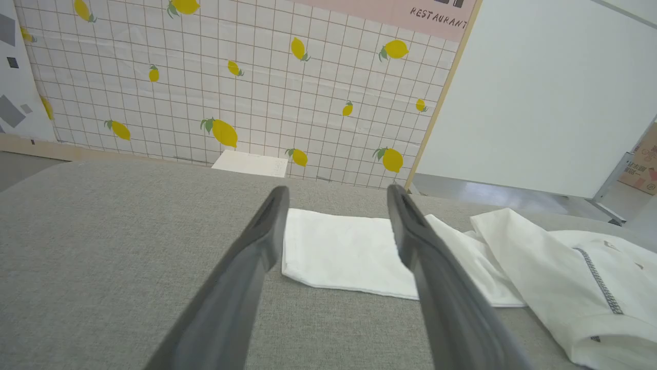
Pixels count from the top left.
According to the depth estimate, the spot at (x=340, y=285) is 22.2 centimeters from the camera.
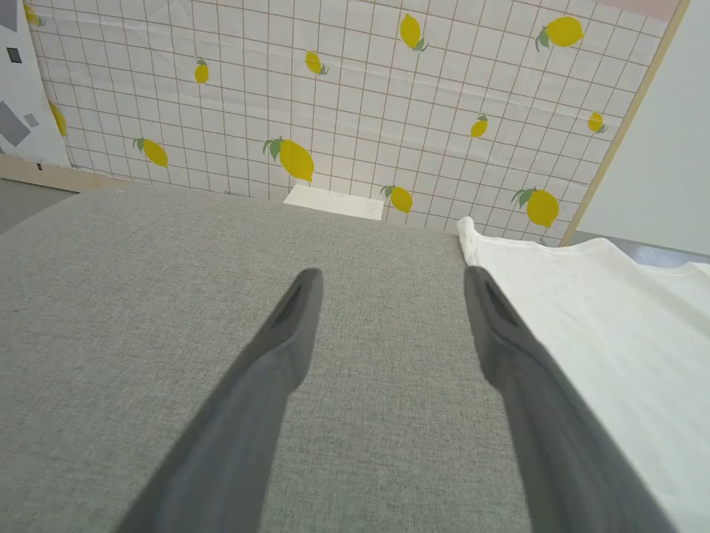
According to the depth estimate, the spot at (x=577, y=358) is 23.0 centimeters from the camera.
